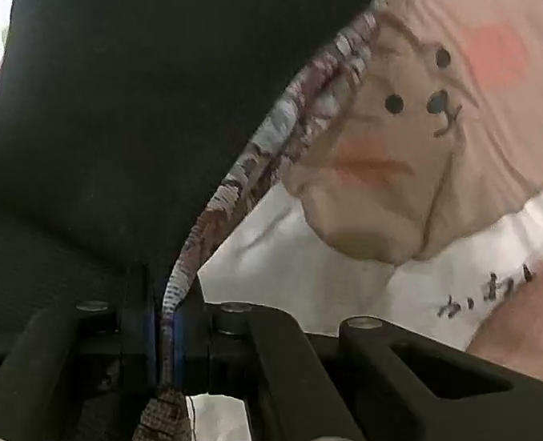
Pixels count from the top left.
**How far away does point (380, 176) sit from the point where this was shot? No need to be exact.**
Roughly 34 cm.

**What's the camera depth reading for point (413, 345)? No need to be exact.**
Somewhere near 9 cm.

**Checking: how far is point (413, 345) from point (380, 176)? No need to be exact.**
Approximately 26 cm.

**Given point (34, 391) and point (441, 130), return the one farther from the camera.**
Point (441, 130) is the more distant one.

